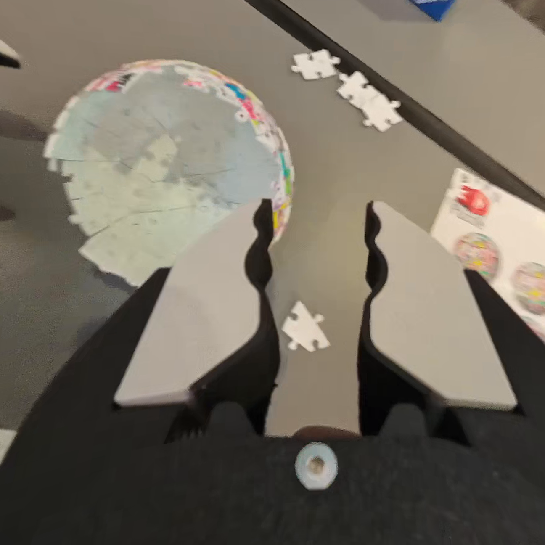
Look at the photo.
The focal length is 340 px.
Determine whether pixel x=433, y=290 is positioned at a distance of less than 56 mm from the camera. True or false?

False.

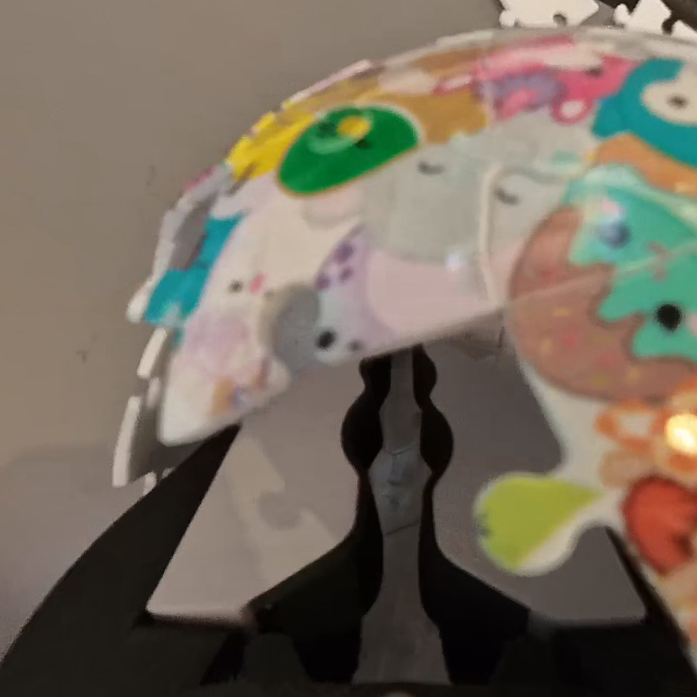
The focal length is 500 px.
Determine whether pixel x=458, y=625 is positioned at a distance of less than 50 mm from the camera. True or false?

False.

